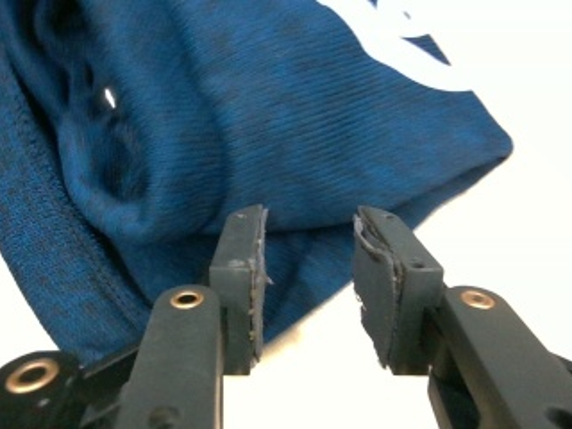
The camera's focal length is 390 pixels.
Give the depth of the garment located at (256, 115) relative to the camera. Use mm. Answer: approx. 144 mm
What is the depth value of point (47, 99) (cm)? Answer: approx. 16.8 cm
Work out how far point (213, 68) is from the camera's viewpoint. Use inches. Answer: approx. 5.8 in
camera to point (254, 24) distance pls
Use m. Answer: approx. 0.155 m
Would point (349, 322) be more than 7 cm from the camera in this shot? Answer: yep
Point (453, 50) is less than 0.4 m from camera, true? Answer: yep
